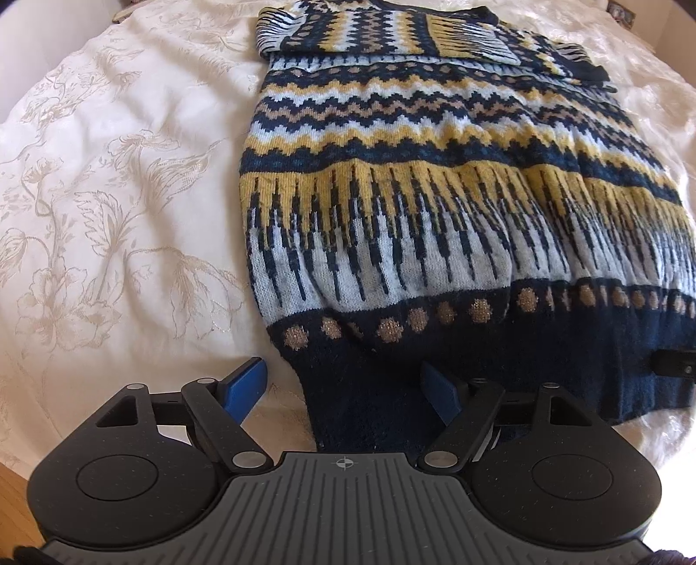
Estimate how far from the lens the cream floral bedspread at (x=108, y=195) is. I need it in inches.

The camera is separated from the cream floral bedspread at (x=108, y=195) by 6.9 inches.

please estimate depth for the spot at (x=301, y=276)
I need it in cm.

In this image, the depth of the spot at (x=301, y=276) is roughly 16.0 centimetres.

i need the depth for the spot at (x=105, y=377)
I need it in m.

From the viewpoint of this photo, the spot at (x=105, y=377) is 0.157 metres away.

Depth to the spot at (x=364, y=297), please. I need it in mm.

The range from the camera to the spot at (x=364, y=297) is 157 millimetres.

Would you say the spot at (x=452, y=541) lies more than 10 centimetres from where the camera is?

no

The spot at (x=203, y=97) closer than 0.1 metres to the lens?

no

